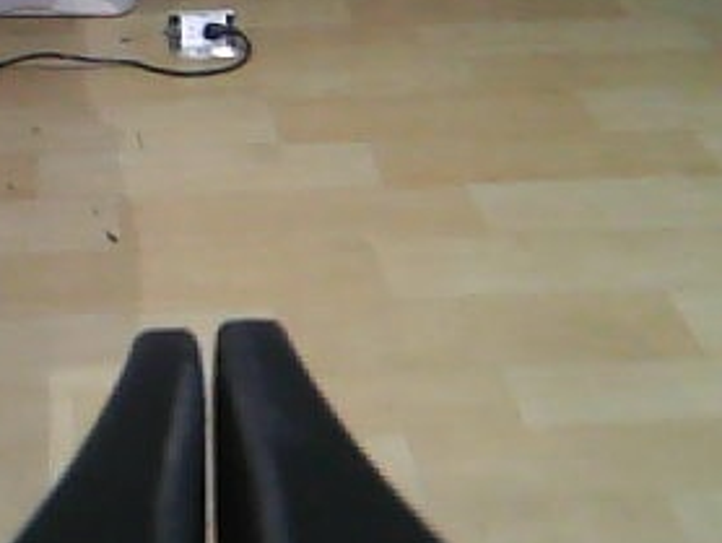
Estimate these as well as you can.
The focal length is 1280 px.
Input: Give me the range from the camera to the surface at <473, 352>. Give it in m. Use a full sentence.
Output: In camera coordinates, the surface at <473, 352> has a depth of 1.56 metres.
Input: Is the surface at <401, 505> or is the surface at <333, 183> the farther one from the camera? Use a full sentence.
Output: Of the surface at <401, 505> and the surface at <333, 183>, the camera is farther from the surface at <333, 183>.
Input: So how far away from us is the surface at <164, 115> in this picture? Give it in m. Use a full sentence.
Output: The distance from the camera to the surface at <164, 115> is 1.93 metres.
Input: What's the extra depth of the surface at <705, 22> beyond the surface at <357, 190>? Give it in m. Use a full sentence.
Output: The camera's distance to the surface at <705, 22> is greater than its distance to the surface at <357, 190> by 0.51 metres.
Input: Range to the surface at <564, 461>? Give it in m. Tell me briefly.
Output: The depth of the surface at <564, 461> is 1.44 metres.
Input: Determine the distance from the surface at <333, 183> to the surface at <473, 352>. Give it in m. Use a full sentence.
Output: A string stretched from the surface at <333, 183> to the surface at <473, 352> would measure 0.37 metres.
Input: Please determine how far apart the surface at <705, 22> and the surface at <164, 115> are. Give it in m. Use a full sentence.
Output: The distance separating the surface at <705, 22> and the surface at <164, 115> is roughly 1.00 metres.
